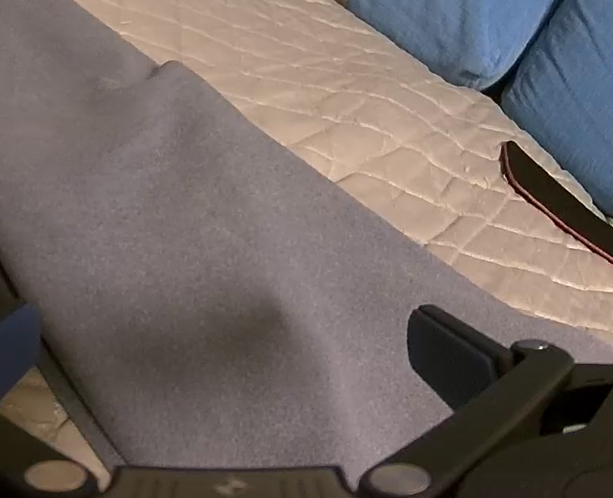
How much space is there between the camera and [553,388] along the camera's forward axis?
81mm

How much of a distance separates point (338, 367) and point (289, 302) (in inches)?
1.21

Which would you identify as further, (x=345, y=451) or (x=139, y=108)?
(x=139, y=108)

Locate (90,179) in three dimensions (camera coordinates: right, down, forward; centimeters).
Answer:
(-8.3, -2.6, 21.5)

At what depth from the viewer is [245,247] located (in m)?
0.228

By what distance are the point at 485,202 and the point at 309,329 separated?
0.258m

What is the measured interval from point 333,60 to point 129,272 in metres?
0.342

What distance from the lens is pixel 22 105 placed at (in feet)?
0.749

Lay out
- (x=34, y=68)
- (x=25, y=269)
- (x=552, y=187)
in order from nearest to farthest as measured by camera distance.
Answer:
(x=25, y=269)
(x=34, y=68)
(x=552, y=187)

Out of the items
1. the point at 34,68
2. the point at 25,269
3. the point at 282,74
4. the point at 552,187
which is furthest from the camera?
the point at 552,187

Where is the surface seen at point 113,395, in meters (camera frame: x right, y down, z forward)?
(-0.057, 0.046, 0.168)

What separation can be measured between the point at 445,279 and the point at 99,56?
0.684 feet

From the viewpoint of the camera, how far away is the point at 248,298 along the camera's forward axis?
21.4 centimetres

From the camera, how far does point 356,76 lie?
0.445 m

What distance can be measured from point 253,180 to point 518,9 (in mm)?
414

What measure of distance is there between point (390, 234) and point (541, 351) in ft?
0.651

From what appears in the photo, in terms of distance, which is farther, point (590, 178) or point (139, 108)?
point (590, 178)

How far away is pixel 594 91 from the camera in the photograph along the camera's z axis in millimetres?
501

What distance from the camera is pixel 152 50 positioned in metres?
0.355

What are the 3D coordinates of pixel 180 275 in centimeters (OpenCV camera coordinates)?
(-4.5, 1.0, 20.6)

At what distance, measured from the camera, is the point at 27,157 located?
0.679 feet

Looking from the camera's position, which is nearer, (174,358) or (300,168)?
(174,358)

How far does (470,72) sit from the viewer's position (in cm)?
54.9
